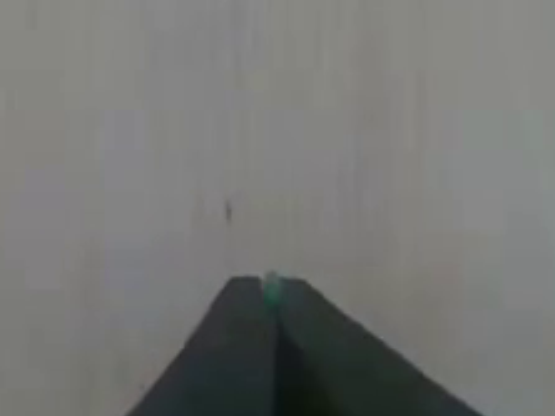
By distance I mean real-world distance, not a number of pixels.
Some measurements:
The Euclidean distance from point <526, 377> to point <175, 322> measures 57 mm.
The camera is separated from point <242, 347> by 84 mm.
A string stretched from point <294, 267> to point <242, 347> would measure 50 mm.
